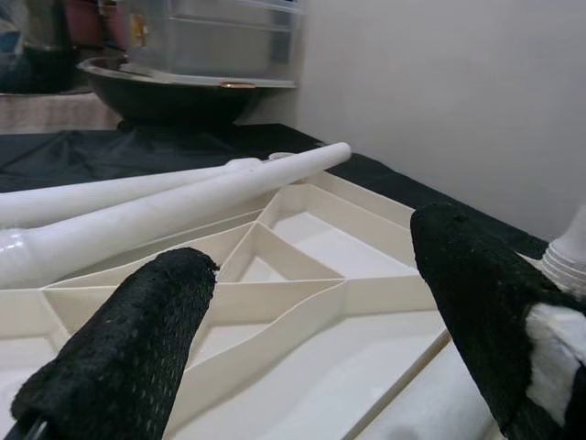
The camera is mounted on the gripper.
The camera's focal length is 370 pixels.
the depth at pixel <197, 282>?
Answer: 9.2 cm.
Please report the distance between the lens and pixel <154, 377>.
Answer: 6.6 cm.
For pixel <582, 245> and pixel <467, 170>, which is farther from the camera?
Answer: Pixel <467, 170>.
